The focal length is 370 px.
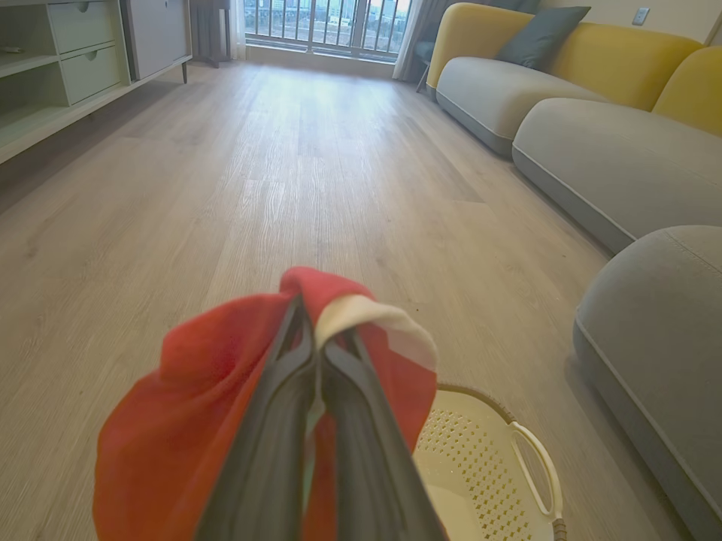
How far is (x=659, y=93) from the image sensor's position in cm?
171.0

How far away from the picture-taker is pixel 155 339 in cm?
69.5

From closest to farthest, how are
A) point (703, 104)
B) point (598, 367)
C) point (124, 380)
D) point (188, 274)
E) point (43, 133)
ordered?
point (124, 380), point (598, 367), point (188, 274), point (43, 133), point (703, 104)

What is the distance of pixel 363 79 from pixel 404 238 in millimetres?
2698

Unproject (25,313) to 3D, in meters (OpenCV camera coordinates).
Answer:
(-0.688, 0.090, 0.684)

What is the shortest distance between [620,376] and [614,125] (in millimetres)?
1026

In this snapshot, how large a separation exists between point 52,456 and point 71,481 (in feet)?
0.182

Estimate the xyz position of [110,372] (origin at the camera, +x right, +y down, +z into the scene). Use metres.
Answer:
(-0.449, 0.184, 0.622)

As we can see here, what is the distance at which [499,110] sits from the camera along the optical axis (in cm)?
188.0

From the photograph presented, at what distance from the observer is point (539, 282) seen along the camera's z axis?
1073 mm

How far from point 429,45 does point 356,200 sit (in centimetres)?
261.6

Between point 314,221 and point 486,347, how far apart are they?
24.54 inches

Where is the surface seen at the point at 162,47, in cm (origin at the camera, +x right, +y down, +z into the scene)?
(-102.3, -115.5, 175.5)

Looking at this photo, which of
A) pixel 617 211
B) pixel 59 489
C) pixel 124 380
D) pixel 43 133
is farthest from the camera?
pixel 617 211

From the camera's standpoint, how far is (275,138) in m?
1.719

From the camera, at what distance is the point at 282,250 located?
99.9cm

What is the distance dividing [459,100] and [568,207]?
1.271m

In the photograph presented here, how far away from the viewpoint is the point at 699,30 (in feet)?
5.986

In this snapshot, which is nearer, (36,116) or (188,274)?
(188,274)

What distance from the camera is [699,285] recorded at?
1.800 ft

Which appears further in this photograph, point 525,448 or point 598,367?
point 598,367

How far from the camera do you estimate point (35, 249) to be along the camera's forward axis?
836mm
